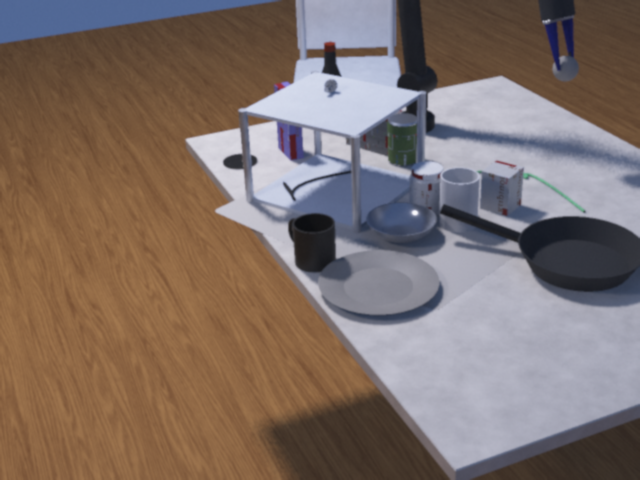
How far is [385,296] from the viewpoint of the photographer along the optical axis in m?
1.744

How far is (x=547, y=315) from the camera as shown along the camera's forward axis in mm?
1678

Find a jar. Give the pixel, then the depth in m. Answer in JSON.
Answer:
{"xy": [426, 185], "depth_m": 1.966}

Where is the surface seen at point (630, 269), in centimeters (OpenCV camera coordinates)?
(59.3, 5.6, 178.5)

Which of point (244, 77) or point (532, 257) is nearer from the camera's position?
point (532, 257)

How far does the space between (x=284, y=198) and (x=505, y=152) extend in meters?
0.581

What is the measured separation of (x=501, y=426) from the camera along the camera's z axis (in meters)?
1.425

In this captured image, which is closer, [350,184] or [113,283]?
[350,184]

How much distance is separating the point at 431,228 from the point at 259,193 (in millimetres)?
438

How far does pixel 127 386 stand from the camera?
2854 mm

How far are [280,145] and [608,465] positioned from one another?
3.975ft

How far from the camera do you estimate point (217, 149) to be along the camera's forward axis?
7.791 feet

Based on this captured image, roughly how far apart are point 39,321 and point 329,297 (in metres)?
1.758

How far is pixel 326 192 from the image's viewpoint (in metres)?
2.120

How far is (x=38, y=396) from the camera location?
2.828m

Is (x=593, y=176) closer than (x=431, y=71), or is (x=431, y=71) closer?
(x=593, y=176)

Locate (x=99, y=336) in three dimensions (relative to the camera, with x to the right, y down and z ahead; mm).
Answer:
(-730, 319, 3092)

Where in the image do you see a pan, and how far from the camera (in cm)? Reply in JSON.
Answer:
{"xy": [569, 249], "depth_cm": 186.8}

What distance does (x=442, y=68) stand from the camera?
17.225 ft
